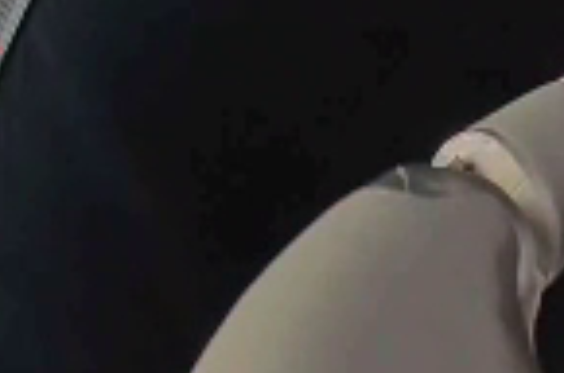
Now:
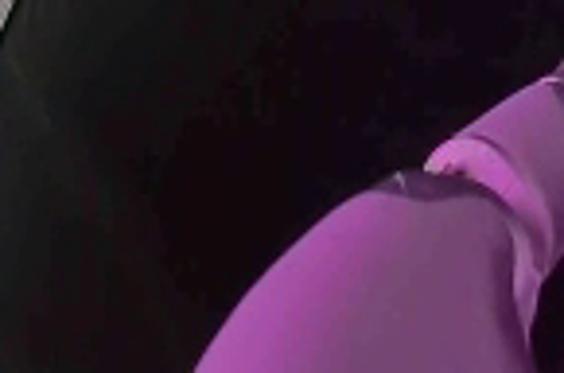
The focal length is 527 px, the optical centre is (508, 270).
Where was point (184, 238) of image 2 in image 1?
[208, 221]
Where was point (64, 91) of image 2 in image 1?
[89, 69]
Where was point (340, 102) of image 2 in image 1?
[369, 90]
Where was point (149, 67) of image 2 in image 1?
[176, 48]
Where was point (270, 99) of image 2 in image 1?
[298, 84]
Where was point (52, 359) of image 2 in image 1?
[71, 337]
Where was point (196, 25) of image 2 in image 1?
[224, 7]
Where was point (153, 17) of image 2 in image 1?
out of view
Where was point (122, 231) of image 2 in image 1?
[145, 211]
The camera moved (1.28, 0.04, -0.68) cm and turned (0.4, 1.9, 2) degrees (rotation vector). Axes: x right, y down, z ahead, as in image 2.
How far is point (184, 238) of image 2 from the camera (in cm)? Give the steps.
Match in image 1: (208, 221)
Lens distortion: too large to triangulate
Estimated depth ~ 70.4 cm
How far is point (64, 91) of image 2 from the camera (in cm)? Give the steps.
Match in image 1: (89, 69)
Lens distortion: too large to triangulate
Estimated depth ~ 82.6 cm
